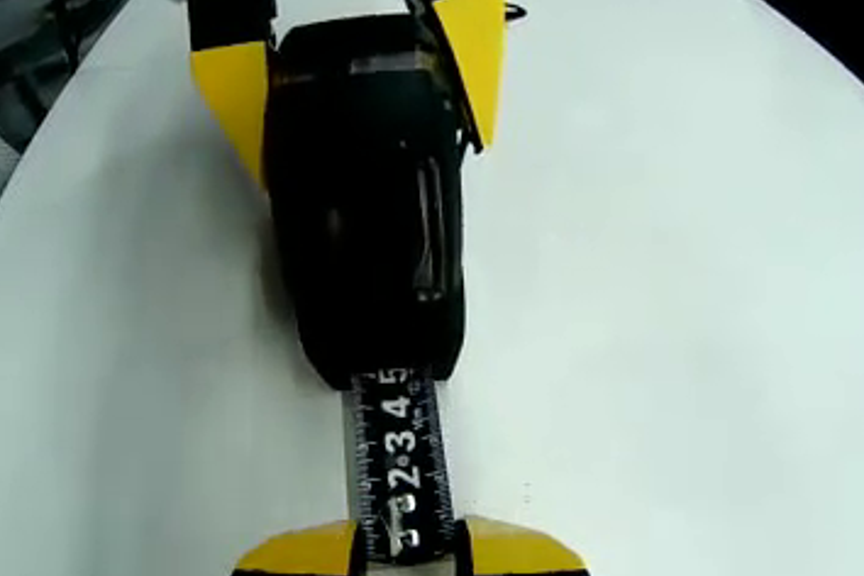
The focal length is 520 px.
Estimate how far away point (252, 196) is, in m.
0.203
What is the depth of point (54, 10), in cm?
77.8
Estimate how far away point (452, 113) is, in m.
0.114
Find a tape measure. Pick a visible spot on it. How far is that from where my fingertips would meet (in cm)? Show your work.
Where the fingertips would meet: at (409, 514), depth ≈ 12.5 cm
Tape measure: at (401, 455), depth ≈ 12.7 cm
Forward = object depth − fingertip depth = 12.7 − 12.5 = 0.2 cm
Right of the fingertips ≈ -0.2 cm
Down from the fingertips ≈ -1.7 cm
Distance = √(forward² + right² + down²) = √(0.2² + (-0.2)² + (-1.7)²) = 1.7 cm
